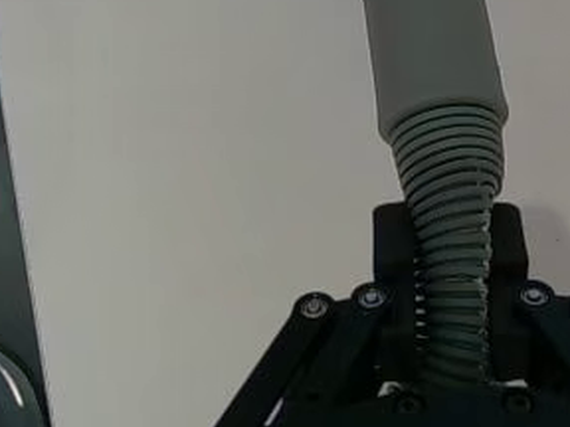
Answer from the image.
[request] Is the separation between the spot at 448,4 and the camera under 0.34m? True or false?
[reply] True.
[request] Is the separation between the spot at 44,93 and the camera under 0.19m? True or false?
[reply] False.
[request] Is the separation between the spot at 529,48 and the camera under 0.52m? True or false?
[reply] True.
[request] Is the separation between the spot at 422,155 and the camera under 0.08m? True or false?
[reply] False.
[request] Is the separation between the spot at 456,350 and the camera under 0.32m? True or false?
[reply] True.
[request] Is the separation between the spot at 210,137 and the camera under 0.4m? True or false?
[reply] True.
